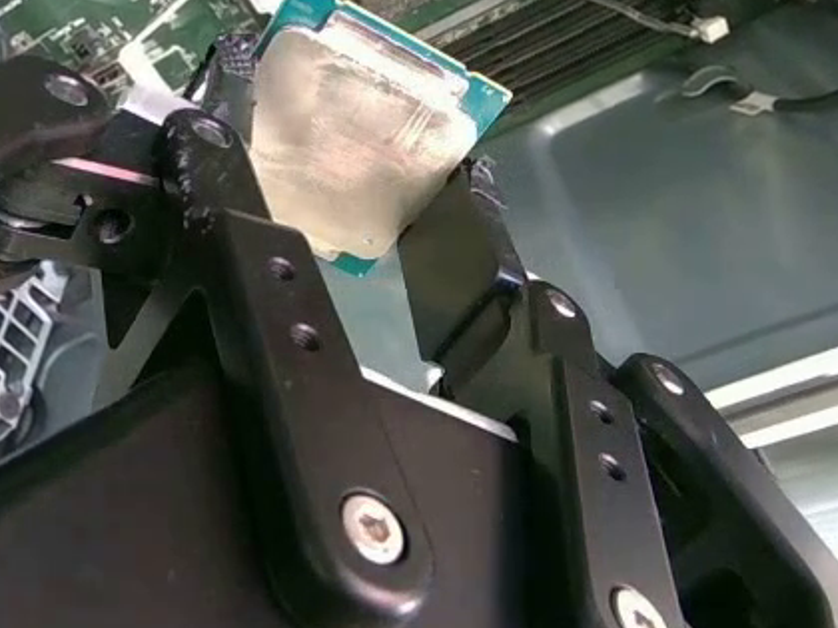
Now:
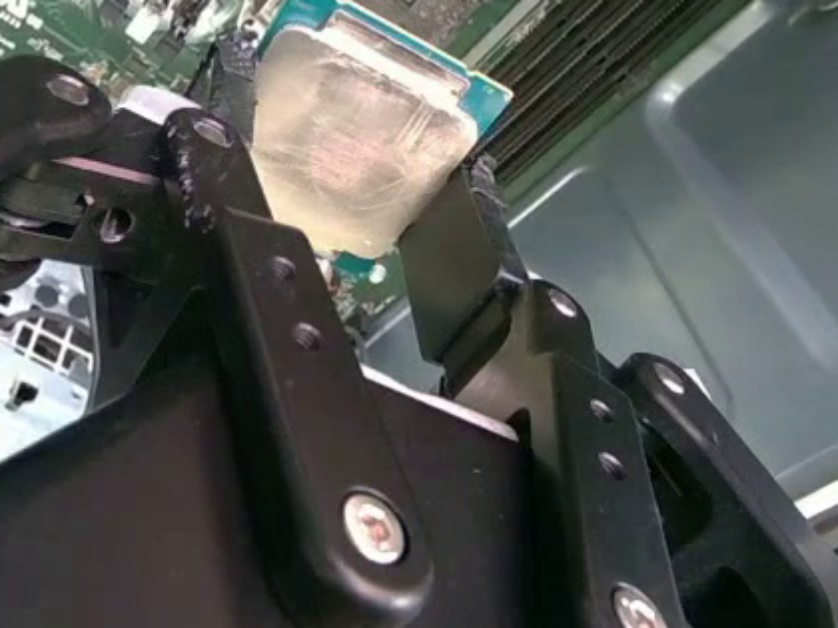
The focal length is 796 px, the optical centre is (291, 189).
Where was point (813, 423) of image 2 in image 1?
hidden
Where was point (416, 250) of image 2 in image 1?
on the gripper
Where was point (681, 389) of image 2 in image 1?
on the gripper
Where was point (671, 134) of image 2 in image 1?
[543, 159]
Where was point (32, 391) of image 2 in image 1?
out of view
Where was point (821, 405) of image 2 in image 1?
hidden
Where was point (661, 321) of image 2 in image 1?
hidden
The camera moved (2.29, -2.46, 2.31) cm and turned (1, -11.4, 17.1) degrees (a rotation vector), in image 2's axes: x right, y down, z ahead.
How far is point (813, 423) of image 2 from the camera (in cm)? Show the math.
Match in image 1: hidden, so can't triangulate
Depth by eye ≈ 16.7 cm
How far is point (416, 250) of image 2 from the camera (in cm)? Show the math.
Match in image 1: it moves with the camera, so can't triangulate
Depth by eye ≈ 15.2 cm
